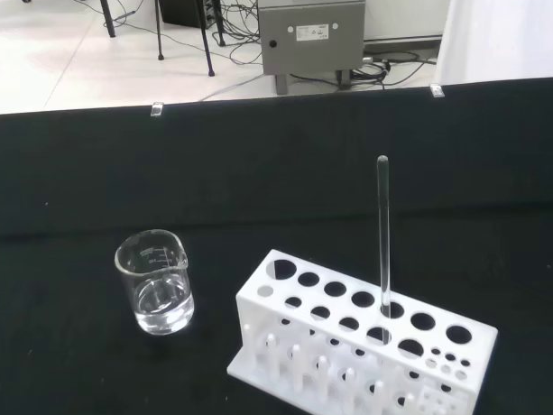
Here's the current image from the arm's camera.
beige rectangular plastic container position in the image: beige rectangular plastic container not visible
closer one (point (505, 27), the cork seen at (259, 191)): not found
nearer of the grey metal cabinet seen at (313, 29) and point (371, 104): point (371, 104)
